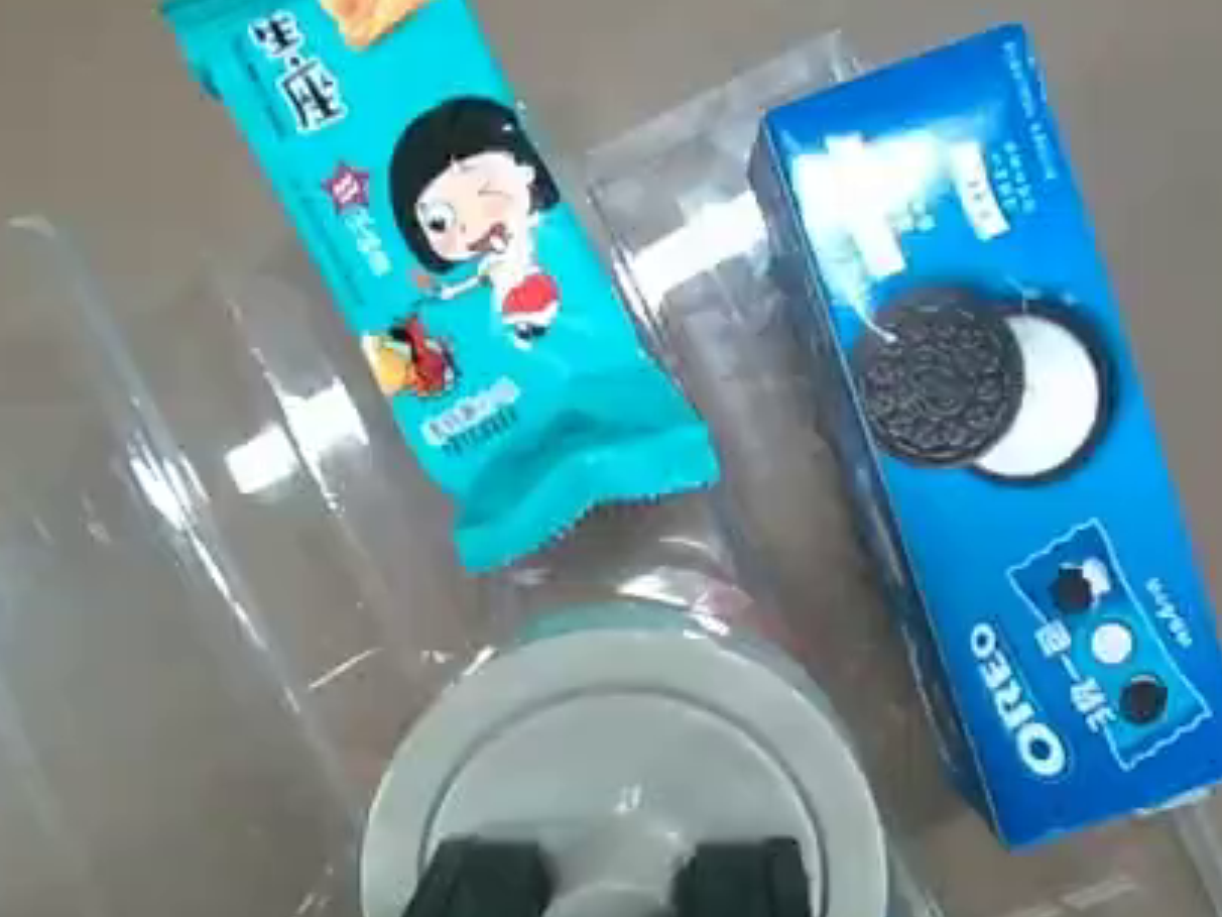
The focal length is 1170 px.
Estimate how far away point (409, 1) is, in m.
0.21
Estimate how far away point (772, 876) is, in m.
0.14
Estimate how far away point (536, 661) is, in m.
0.17
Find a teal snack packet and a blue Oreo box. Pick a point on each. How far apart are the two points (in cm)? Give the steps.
Teal snack packet: at (337, 46), depth: about 20.9 cm
Blue Oreo box: at (990, 425), depth: about 25.6 cm
Offset across the image: about 14.4 cm
Depth offset = 25.6 - 20.9 = 4.7 cm
Straight-line distance = sqrt(offset across the image^2 + depth offset^2) = sqrt(14.4^2 + 4.7^2) = 15.1 cm
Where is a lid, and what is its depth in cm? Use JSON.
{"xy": [618, 742], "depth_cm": 16.2}
